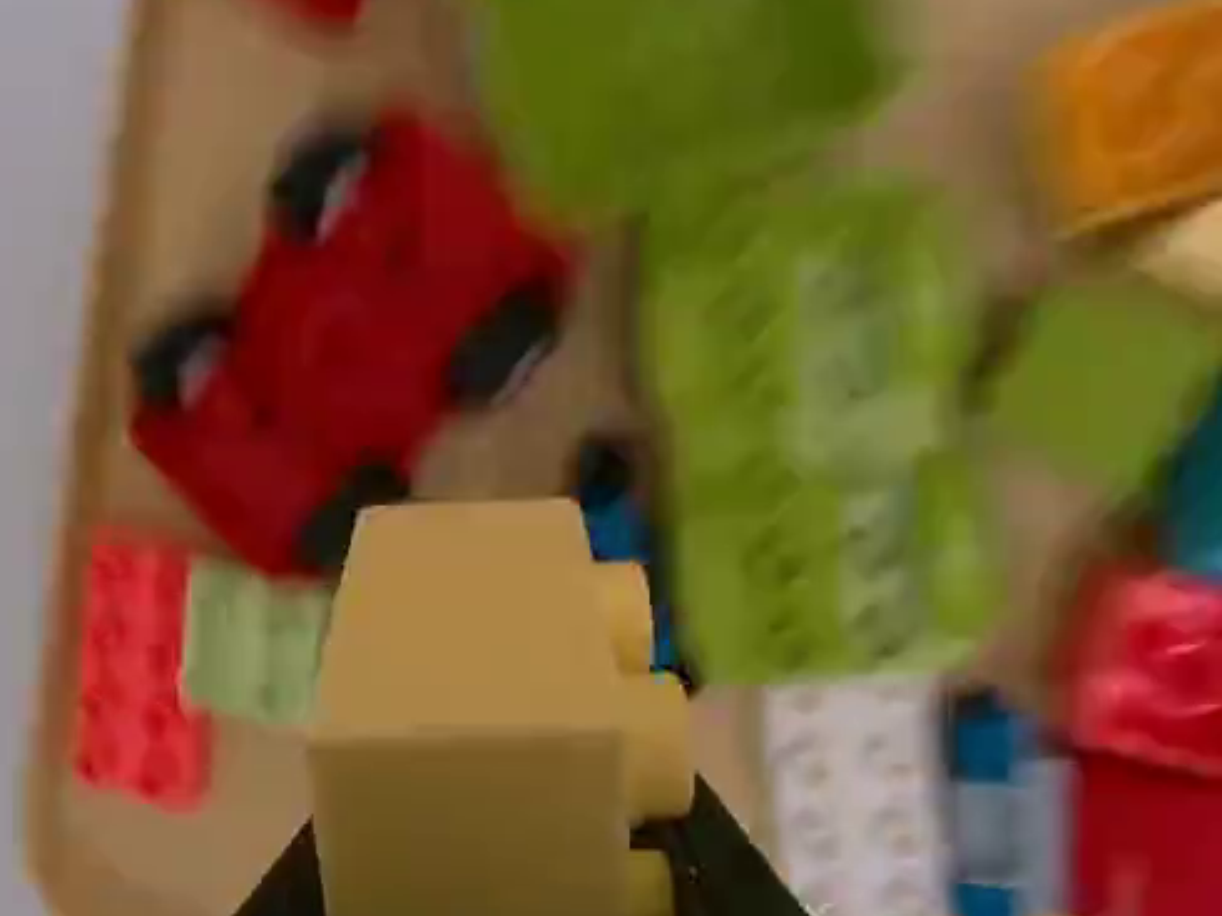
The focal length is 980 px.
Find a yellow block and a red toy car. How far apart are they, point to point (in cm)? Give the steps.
Yellow block: pixel (469, 693), depth ≈ 5.8 cm
Red toy car: pixel (332, 334), depth ≈ 19.0 cm
Offset in the image plane ≈ 5.0 cm
Depth offset = 19.0 − 5.8 = 13.2 cm
Total distance = √(offset in the image plane² + depth offset²) = √(5.0² + 13.2²) = 14.1 cm
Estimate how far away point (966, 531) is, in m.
0.169
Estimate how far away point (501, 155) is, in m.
0.185
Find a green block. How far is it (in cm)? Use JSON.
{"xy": [815, 424], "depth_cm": 17.5}
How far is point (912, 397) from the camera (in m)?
0.171
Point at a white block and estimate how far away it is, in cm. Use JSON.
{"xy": [867, 845], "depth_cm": 19.4}
